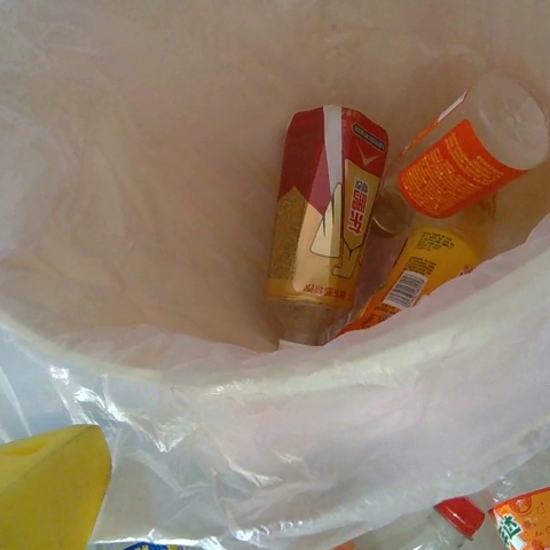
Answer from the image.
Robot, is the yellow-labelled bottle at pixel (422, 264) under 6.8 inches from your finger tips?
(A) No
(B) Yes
(A) No
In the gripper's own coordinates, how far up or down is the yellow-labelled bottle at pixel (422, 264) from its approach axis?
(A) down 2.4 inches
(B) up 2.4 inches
(A) down 2.4 inches
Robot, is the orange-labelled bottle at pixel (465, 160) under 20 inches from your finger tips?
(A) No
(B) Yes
(B) Yes
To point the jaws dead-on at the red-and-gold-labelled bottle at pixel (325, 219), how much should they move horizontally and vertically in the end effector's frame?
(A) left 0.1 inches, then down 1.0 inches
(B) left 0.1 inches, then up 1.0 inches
(A) left 0.1 inches, then down 1.0 inches
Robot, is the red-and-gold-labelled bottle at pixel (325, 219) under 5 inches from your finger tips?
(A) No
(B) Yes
(A) No
